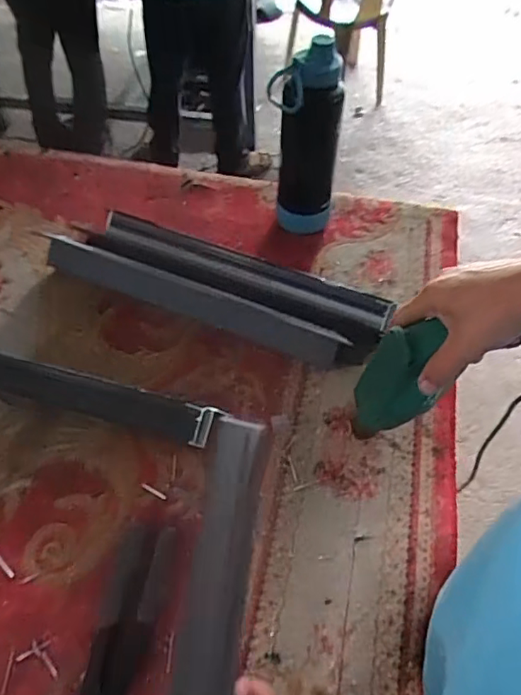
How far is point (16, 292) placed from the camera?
0.873m

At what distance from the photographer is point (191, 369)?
771 millimetres

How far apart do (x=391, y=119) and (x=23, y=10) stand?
1542 millimetres

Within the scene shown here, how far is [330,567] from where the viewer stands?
0.607 meters

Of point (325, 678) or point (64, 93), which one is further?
point (64, 93)

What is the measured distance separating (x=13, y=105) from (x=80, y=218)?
1.688m

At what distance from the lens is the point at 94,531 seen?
2.077ft

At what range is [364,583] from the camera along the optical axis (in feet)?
1.911

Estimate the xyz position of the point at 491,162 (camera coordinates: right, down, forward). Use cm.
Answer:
(96.2, -77.0, 230.4)

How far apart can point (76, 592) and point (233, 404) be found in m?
0.287

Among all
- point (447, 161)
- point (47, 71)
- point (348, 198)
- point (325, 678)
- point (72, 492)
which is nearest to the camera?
point (325, 678)

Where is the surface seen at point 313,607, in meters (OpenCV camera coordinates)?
(0.056, 0.275, 0.584)

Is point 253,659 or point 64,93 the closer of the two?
point 253,659

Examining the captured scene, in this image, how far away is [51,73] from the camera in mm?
2062

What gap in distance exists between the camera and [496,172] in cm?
227.0

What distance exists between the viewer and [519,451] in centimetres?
162.0

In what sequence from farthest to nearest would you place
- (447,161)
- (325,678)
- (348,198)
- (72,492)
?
(447,161) > (348,198) > (72,492) > (325,678)

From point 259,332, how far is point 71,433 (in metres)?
0.281

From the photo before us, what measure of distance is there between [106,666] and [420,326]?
444 mm

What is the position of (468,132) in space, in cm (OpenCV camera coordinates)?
(92.0, -94.8, 244.4)

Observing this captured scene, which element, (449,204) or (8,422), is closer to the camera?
(8,422)

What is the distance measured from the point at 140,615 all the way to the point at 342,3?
2.077m

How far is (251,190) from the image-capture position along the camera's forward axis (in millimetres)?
1006
